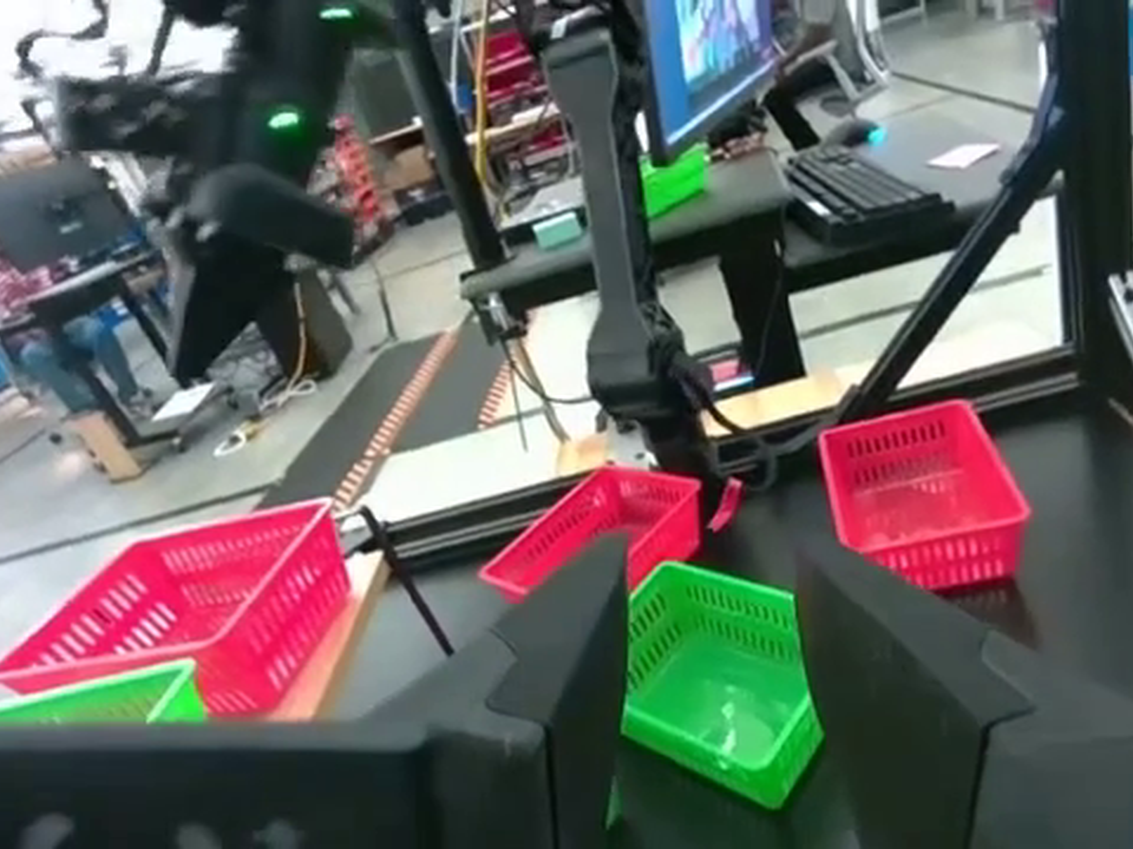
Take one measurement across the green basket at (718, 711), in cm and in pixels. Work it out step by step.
Physical span ≈ 12.1 cm
Opposite edges: (698, 772), (748, 583)
Apparent span = sqrt((748 - 698)^2 + (772 - 583)^2) = 196 px
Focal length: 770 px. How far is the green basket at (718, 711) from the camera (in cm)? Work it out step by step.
Depth = focal length * physical span / apparent span = 770 * 12.1 / 196 = 47.5 cm
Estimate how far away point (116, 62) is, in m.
0.329
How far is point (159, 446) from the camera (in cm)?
356.6
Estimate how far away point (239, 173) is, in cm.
34.3
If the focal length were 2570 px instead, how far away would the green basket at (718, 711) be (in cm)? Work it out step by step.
Depth = focal length * physical span / apparent span = 2570 * 12.1 / 196 = 158.7 cm
